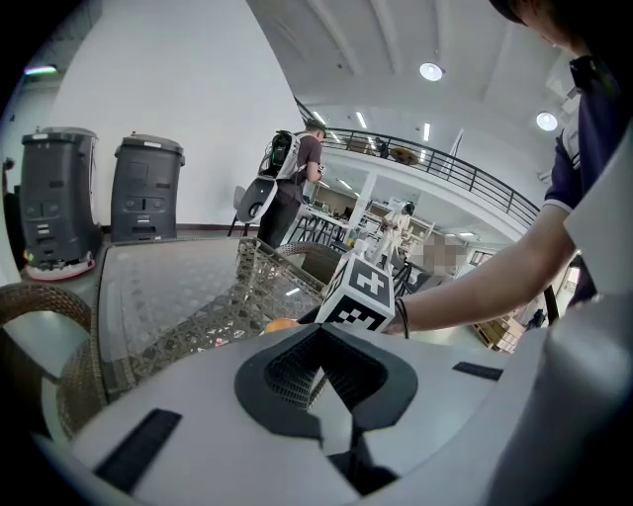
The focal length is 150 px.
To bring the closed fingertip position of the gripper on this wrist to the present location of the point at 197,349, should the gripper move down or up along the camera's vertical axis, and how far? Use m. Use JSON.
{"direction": "down", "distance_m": 0.119}

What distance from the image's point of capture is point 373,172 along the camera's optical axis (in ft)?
11.835

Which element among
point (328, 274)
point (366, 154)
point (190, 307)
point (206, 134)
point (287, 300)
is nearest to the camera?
point (190, 307)

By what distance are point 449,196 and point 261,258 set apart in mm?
4161

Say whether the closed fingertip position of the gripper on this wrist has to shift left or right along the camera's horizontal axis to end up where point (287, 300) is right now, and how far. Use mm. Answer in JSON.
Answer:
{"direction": "left", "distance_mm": 96}

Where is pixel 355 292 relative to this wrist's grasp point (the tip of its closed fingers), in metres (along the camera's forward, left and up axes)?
(0.029, -0.029, 0.014)

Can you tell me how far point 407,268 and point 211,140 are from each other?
3.029 meters

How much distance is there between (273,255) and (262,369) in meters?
0.597

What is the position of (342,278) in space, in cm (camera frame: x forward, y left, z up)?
(15.2, -2.6, -2.7)

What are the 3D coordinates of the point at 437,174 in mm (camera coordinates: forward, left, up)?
(3130, -3264, 2107)

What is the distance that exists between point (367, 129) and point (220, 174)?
7.069m

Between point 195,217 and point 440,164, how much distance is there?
18.200 ft

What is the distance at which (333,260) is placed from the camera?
97.6 cm

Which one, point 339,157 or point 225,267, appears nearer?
point 225,267

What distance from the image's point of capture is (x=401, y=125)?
427.9 centimetres

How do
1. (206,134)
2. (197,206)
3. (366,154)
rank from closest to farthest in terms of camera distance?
(206,134) < (197,206) < (366,154)

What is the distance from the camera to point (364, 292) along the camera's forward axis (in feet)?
0.475

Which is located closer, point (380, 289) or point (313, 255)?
point (380, 289)

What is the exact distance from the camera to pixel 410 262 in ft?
5.912

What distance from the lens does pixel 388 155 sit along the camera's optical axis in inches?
143.92

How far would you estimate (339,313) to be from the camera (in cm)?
14.6

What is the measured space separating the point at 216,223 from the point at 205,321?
234.0 cm

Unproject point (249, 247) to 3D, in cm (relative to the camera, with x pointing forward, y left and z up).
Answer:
(62.0, 29.4, 1.9)

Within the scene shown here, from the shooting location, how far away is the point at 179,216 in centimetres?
154.9

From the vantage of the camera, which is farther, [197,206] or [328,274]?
[197,206]

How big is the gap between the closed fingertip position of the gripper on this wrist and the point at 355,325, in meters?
0.054

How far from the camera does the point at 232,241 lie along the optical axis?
0.597 m
